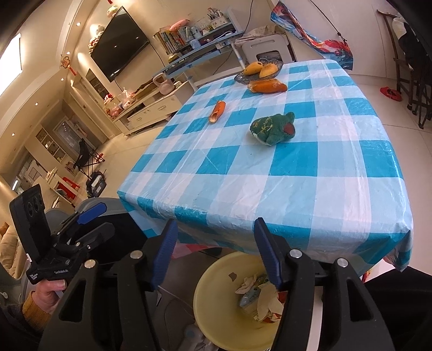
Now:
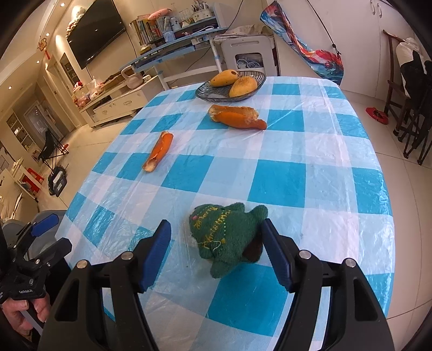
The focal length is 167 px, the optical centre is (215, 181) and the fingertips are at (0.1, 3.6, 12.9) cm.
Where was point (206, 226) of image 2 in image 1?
[261, 123]
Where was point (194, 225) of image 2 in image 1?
[254, 126]
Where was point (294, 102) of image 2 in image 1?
[305, 75]
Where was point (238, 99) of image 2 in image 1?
[266, 78]
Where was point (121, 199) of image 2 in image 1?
[192, 142]
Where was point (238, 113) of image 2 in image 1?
[268, 83]
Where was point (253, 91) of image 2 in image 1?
[276, 72]
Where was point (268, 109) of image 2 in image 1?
[287, 81]
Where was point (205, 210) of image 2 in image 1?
[259, 119]
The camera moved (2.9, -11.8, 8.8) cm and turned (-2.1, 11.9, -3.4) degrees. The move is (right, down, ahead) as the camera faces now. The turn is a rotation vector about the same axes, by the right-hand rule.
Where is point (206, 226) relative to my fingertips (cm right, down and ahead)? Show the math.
In image 1: (261, 123)
Lens distortion: small
Without the rotation = (261, 123) rotated by (2.1, -11.9, 3.4) degrees = (229, 120)
Parallax in y = 120 − 226 = -106 px
Pixels from centre = 120 − 181 = -61 px
Depth = (focal length × move down − pixels from centre × move ahead) ÷ parallax = (167 × (-11.8) − (-61) × 8.8) ÷ (-106) = (-1970.6 − (-536.8)) ÷ (-106) = -1433.8 ÷ (-106) = 13.5 cm
Right of the camera ≈ -0.8 cm
Down from the camera ≈ 3.8 cm
From the fingertips = (right, down, depth) − fingertips = (-0.8, 3.8, 13.5) − (0.1, 3.6, 12.9) = (-0.9, 0.2, 0.6) cm
Between the fingers? maybe
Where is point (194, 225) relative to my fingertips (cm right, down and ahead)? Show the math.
In image 1: (254, 126)
Lens distortion: small
Without the rotation = (254, 126) rotated by (2.1, -11.9, 3.4) degrees = (222, 122)
Parallax in y = 122 − 225 = -103 px
Pixels from centre = 122 − 181 = -59 px
Depth = (focal length × move down − pixels from centre × move ahead) ÷ parallax = (167 × (-11.8) − (-59) × 8.8) ÷ (-103) = (-1970.6 − (-519.2)) ÷ (-103) = -1451.4 ÷ (-103) = 14.1 cm
Right of the camera ≈ -1.9 cm
Down from the camera ≈ 3.8 cm
From the fingertips = (right, down, depth) − fingertips = (-1.9, 3.8, 14.1) − (0.1, 3.6, 12.9) = (-2.0, 0.2, 1.2) cm
Between the fingers? maybe
